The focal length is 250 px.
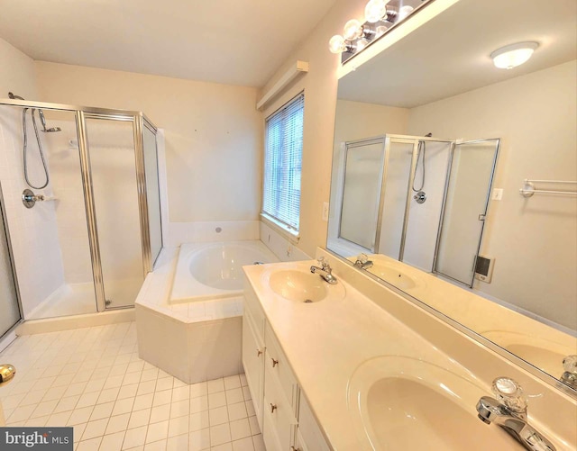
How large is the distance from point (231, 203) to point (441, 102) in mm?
2639

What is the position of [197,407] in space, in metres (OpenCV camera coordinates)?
(-0.55, 1.11, 1.54)

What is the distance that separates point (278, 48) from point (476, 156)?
6.12 ft

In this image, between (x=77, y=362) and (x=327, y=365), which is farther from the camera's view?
(x=77, y=362)

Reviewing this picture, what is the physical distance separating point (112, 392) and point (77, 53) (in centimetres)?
274

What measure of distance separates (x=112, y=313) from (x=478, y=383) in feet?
8.89

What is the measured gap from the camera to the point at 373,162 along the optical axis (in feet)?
4.21

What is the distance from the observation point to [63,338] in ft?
6.85

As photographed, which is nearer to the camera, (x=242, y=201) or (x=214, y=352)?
(x=214, y=352)

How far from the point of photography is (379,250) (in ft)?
4.10

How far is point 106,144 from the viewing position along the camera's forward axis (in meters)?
2.66

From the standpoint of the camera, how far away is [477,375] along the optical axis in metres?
0.75

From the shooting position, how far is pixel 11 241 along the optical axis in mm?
2061

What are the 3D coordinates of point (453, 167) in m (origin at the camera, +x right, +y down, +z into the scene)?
(0.58, -0.20, 0.89)

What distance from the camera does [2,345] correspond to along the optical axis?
191 centimetres

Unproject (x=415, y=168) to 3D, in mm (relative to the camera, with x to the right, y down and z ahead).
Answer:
(523, -235, 1041)

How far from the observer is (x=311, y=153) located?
6.09 feet

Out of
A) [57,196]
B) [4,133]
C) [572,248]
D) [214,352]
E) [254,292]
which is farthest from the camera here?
[57,196]

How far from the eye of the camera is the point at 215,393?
5.38 feet

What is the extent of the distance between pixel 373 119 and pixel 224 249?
2.30 m

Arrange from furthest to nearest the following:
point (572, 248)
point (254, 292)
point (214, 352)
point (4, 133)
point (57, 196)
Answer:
point (57, 196), point (4, 133), point (214, 352), point (254, 292), point (572, 248)

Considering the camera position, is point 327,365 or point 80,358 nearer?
point 327,365

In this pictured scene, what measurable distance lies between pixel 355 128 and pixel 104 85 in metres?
2.65
